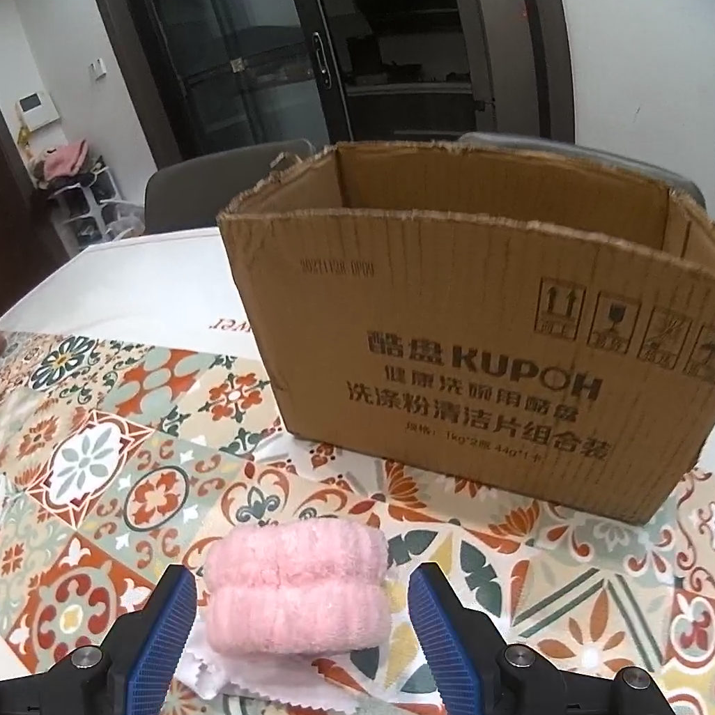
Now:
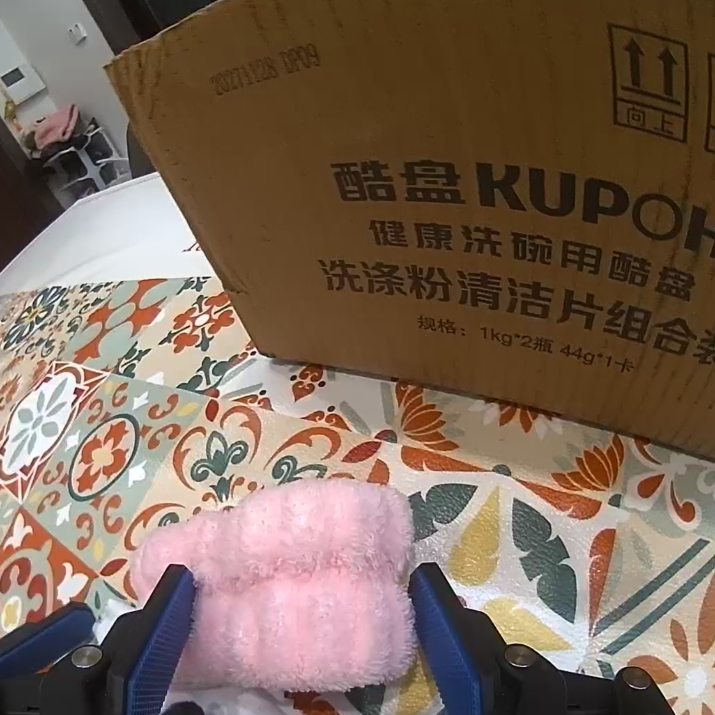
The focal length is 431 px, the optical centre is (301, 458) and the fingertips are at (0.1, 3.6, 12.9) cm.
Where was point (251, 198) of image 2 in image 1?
[308, 337]
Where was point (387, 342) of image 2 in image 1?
[383, 435]
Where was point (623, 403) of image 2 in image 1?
[537, 480]
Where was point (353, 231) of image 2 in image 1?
[373, 369]
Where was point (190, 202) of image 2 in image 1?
[263, 329]
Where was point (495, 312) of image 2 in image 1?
[455, 424]
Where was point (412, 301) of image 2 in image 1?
[403, 413]
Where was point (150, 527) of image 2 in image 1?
[204, 553]
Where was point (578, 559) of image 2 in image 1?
[503, 578]
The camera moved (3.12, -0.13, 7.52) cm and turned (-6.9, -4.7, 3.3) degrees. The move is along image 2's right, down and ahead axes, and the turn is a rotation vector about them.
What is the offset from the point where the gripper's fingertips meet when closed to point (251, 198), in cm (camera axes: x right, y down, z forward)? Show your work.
In image 1: (308, 337)
Lens distortion: too large to triangulate
Estimated depth ≈ 11.4 cm
Right of the camera ≈ -1.5 cm
Down from the camera ≈ -8.0 cm
Offset = (right, down, depth) − fingertips = (-1.5, -8.0, 11.4) − (0.1, 3.6, 12.9) = (-1.6, -11.6, -1.5) cm
Would the fingertips close on that exact spot? no
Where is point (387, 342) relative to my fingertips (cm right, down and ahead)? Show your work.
In image 1: (383, 435)
Lens distortion: too large to triangulate
Estimated depth ≈ 15.0 cm
Right of the camera ≈ 3.1 cm
Down from the camera ≈ -4.2 cm
Offset = (right, down, depth) − fingertips = (3.1, -4.2, 15.0) − (0.1, 3.6, 12.9) = (3.0, -7.8, 2.1) cm
Would the fingertips close on that exact spot? no
